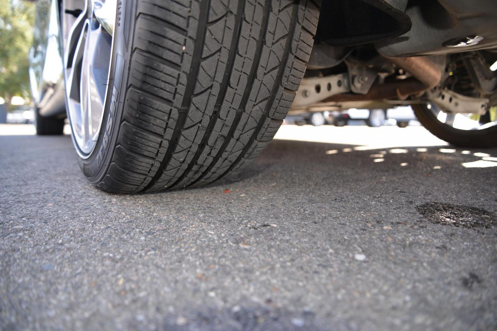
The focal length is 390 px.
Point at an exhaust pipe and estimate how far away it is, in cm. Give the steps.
Location: (401, 87)
Edge pixels: (323, 101), (439, 69)
Span in pixels = √((439 − 323)² + (101 − 69)²) = 120 px
True span ≈ 53.7 cm
Distance = focal length × true span ÷ span in pixels = 390 × 53.7 ÷ 120 = 174.5 cm
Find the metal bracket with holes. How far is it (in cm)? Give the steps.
Location: (457, 102)
Edge pixels: (427, 95), (486, 108)
Span in pixels = √((486 − 427)² + (108 − 95)²) = 60 px
True span ≈ 32.8 cm
Distance = focal length × true span ÷ span in pixels = 390 × 32.8 ÷ 60 = 213.2 cm
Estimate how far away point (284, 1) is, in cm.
113.7
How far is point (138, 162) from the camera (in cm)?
122.4
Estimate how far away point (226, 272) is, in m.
0.992
